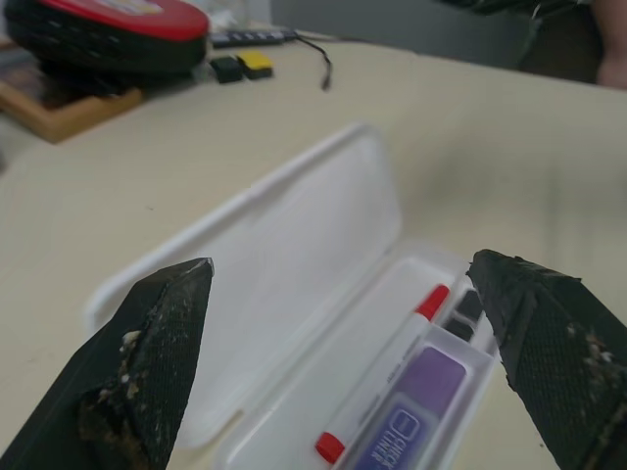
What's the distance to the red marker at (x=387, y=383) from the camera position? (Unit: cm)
Around 20.8 centimeters
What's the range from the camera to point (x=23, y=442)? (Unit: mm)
Around 52 millimeters
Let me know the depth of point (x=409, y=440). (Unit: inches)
Around 7.2 inches
